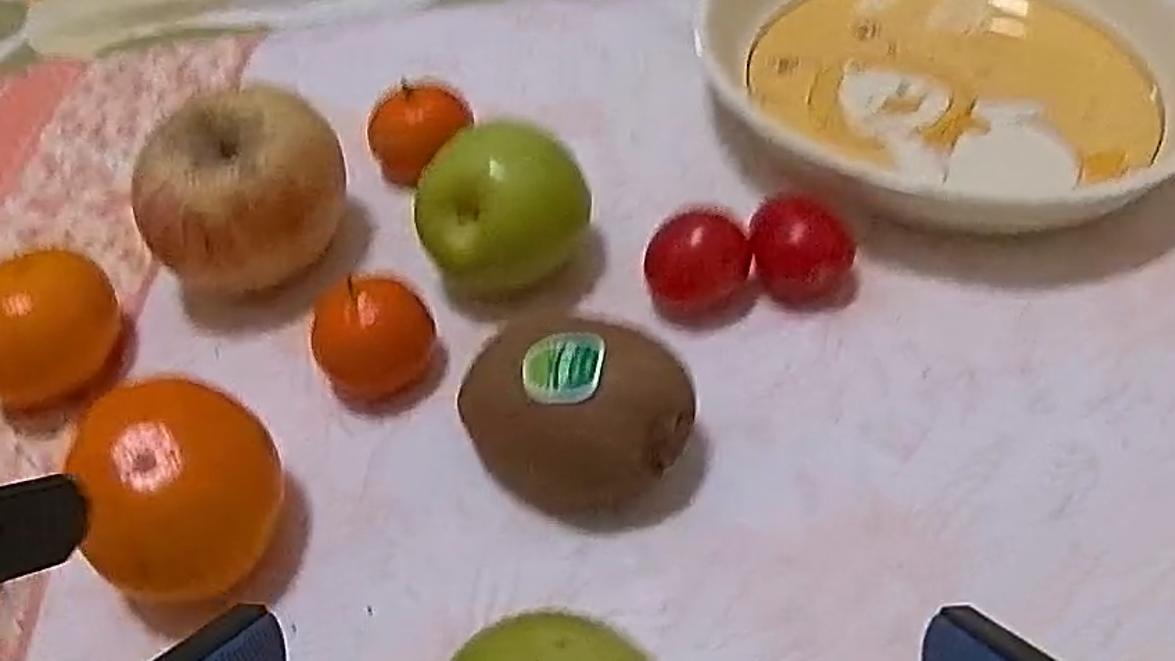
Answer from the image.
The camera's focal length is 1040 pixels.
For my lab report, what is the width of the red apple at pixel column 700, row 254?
Approximately 3.2 cm.
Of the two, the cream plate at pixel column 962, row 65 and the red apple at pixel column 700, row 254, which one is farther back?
It would be the cream plate.
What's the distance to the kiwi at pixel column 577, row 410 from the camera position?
The depth is 25.5 cm.
